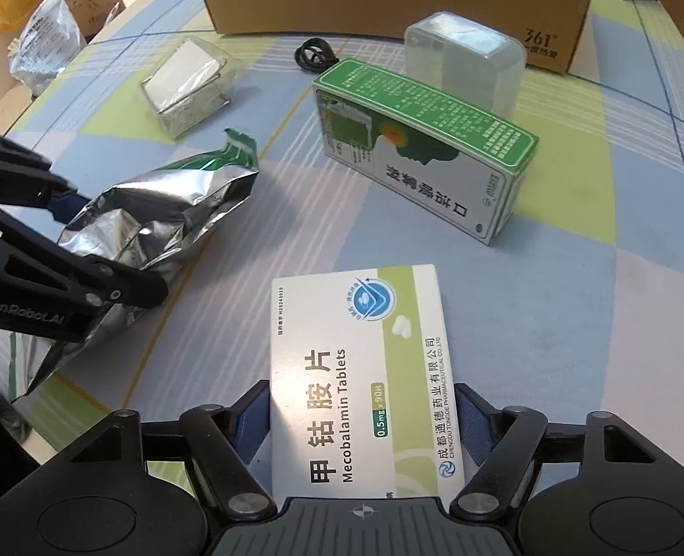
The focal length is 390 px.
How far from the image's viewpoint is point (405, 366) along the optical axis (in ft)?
0.426

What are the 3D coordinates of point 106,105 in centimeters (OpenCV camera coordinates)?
(-23.5, -17.3, 31.2)

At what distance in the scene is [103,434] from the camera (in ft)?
0.233

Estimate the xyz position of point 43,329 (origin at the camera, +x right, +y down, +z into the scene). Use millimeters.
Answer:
(-105, 17, 108)

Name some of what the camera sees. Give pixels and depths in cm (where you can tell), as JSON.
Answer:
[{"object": "clear container", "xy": [469, 59]}, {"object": "foil pouch", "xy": [164, 211], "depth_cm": 17.6}, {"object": "Mecobalamin tablet box", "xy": [364, 374], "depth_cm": 13.0}]

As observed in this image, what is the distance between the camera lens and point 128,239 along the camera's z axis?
6.87 inches

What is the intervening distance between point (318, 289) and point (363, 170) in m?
0.102

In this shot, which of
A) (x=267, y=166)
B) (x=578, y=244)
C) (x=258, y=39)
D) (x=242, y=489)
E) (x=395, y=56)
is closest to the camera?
(x=242, y=489)

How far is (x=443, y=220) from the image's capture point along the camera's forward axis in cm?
20.5

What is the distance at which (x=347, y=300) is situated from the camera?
0.144m

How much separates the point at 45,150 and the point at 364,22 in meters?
0.330

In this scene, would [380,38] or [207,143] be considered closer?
[207,143]

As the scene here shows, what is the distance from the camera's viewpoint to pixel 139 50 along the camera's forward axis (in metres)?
0.360

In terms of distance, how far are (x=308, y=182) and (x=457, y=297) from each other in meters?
0.109

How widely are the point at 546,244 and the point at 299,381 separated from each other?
149mm

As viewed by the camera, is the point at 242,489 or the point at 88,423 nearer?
the point at 242,489

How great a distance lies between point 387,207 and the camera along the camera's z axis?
213 mm

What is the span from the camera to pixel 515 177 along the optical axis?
0.487 feet
